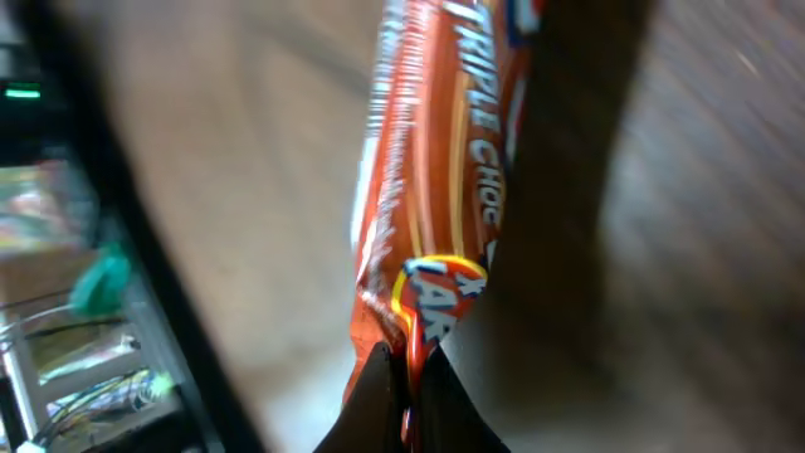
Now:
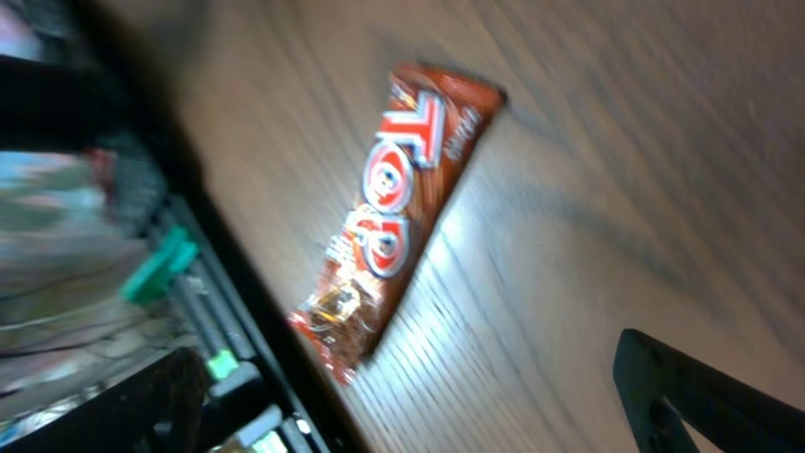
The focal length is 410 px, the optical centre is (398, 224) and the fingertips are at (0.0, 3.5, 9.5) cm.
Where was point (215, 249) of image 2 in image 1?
[143, 265]
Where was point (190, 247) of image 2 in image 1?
[124, 263]
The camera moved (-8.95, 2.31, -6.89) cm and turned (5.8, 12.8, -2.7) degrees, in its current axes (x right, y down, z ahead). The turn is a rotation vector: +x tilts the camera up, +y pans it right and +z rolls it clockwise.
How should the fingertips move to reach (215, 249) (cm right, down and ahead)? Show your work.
Match in image 1: (143, 265)
Lens distortion: small
With the camera's turn undone = (143, 265) rotated by (-5.8, -12.8, 2.7) degrees = (-17, 303)
Shift in x = -17 − 215 = -232 px
Pixels from centre = -17 − 398 = -415 px
Depth = (focal length × move right − pixels from centre × move ahead) / shift = (410 × (-8.95) − (-415) × (-6.89)) / (-232) = (-3669.5 − 2859.35) / (-232) = -6528.85 / (-232) = 28.1 cm
Right of the camera = (x − centre x) × depth / focal length = (215 − 398) × 28.1 / 410 = -12.5 cm
Down from the camera = (y − centre y) × depth / focal length = (249 − 224) × 28.1 / 410 = 1.7 cm
From the fingertips = (right, down, depth) − fingertips = (-12.5, 1.7, 28.1) − (0.0, 3.5, 9.5) = (-12.5, -1.8, 18.6) cm
Between the fingers? no
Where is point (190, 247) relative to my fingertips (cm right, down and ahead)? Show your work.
Match in image 1: (124, 263)
Lens distortion: small
With the camera's turn undone = (124, 263) rotated by (-5.8, -12.8, 2.7) degrees = (-44, 300)
Shift in x = -44 − 190 = -234 px
Pixels from centre = -44 − 398 = -442 px
Depth = (focal length × move right − pixels from centre × move ahead) / shift = (410 × (-8.95) − (-442) × (-6.89)) / (-234) = (-3669.5 − 3045.38) / (-234) = -6714.88 / (-234) = 28.7 cm
Right of the camera = (x − centre x) × depth / focal length = (190 − 398) × 28.7 / 410 = -14.6 cm
Down from the camera = (y − centre y) × depth / focal length = (247 − 224) × 28.7 / 410 = 1.6 cm
From the fingertips = (right, down, depth) − fingertips = (-14.6, 1.6, 28.7) − (0.0, 3.5, 9.5) = (-14.6, -1.9, 19.2) cm
Between the fingers? no
